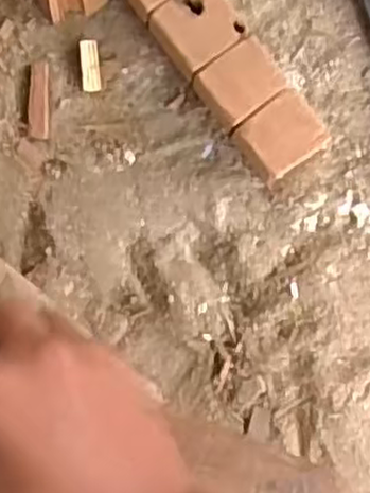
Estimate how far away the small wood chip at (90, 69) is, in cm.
45.7
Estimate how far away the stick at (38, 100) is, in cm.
45.5
